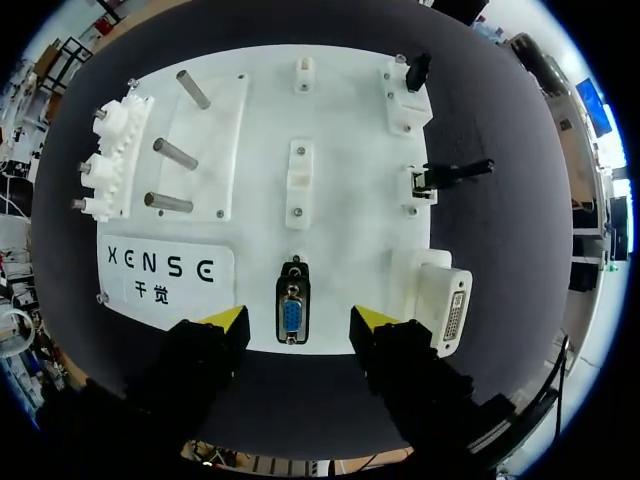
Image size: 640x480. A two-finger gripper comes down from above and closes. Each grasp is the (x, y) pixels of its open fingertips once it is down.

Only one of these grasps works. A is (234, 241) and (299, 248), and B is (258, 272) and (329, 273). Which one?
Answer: B

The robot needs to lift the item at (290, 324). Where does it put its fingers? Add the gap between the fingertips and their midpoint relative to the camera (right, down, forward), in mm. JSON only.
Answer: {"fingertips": [[261, 296], [326, 297]], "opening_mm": 38, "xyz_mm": [-8, 37, 118]}

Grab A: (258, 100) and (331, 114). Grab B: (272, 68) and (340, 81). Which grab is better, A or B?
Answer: B

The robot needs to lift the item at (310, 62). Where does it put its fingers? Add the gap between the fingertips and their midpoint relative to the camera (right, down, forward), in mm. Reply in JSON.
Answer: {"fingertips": [[282, 72], [328, 78]], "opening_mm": 36, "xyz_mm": [-2, -122, 130]}

